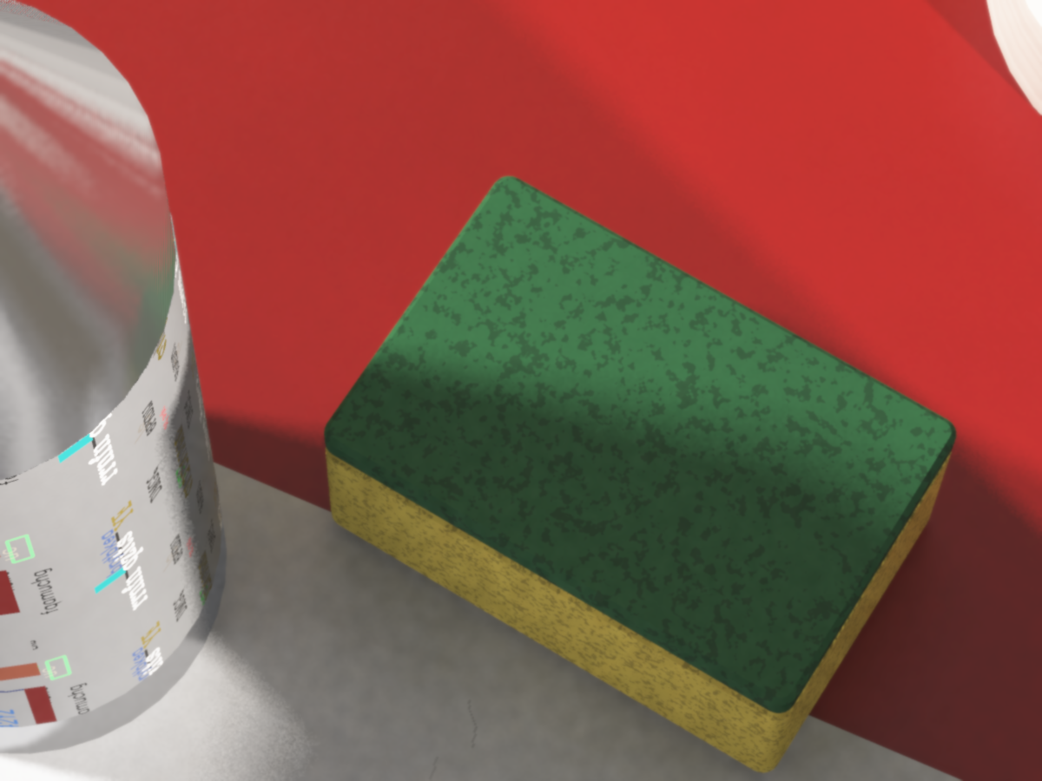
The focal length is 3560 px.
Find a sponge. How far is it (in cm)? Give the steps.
Pixel: (635, 470)
Endpoints: (395, 325), (873, 608)
Size in pixels = sqrt((873 - 395)**2 + (608 - 325)**2) = 555 px
Actual size ~ 9.4 cm
Distance = focal length * actual size / size in pixels = 3560 * 9.4 / 555 = 60.3 cm
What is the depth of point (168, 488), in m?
0.547
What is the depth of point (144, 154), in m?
0.492
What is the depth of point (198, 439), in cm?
55.9
